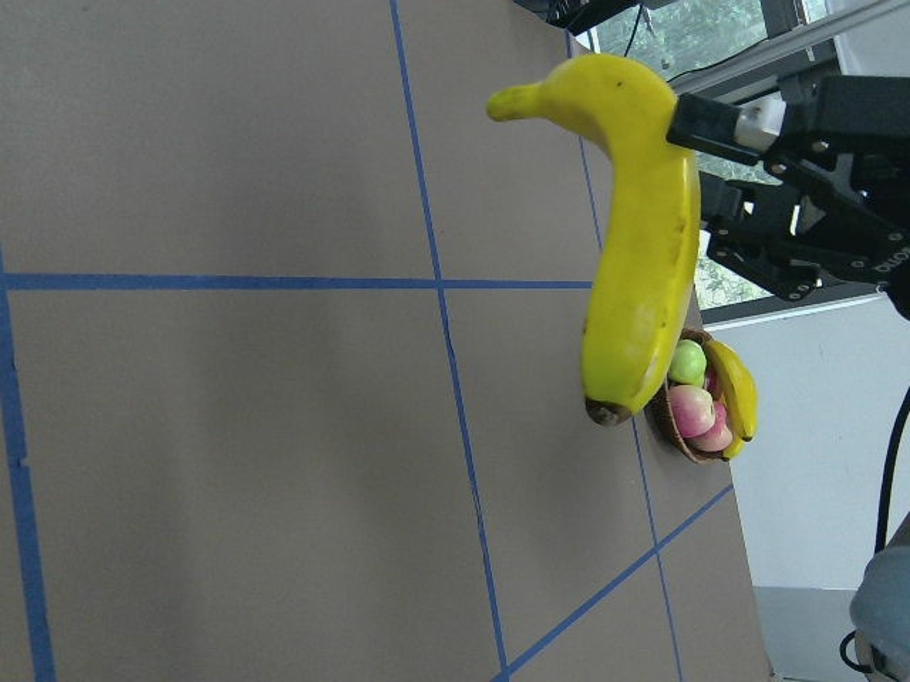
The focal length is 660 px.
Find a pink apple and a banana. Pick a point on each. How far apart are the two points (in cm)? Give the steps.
Pink apple: at (715, 439), depth ≈ 105.8 cm
Banana: at (734, 377), depth ≈ 107.6 cm
Offset in the image plane ≈ 10.6 cm
Depth offset = 107.6 − 105.8 = 1.8 cm
Distance = √(offset in the image plane² + depth offset²) = √(10.6² + 1.8²) = 10.8 cm
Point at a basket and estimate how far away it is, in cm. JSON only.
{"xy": [664, 422], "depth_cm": 103.3}
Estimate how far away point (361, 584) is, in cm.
53.3
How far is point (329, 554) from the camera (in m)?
0.513
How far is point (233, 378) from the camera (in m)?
0.475
